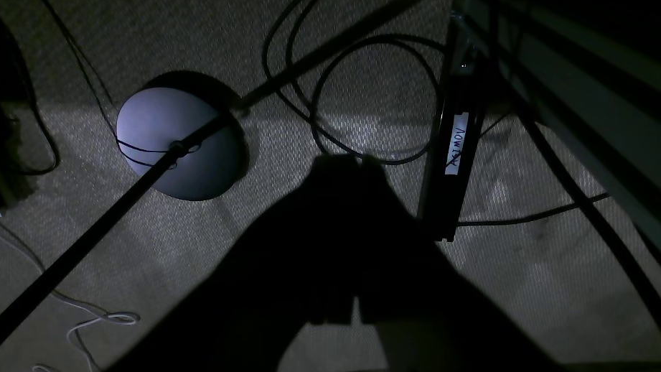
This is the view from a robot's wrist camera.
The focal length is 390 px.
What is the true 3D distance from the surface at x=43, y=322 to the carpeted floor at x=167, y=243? Roughly 54.2 centimeters
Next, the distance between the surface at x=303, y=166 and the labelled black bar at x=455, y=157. Roughly 31.8 centimeters
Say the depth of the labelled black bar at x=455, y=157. Roughly 72.1 centimeters
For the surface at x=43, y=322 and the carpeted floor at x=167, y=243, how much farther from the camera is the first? Roughly 17.1 centimeters
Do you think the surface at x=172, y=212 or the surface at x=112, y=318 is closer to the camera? The surface at x=172, y=212
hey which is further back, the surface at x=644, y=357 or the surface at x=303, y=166 The surface at x=644, y=357
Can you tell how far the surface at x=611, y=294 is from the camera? Roughly 93.1 centimeters
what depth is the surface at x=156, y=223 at Roughly 97.4 centimeters
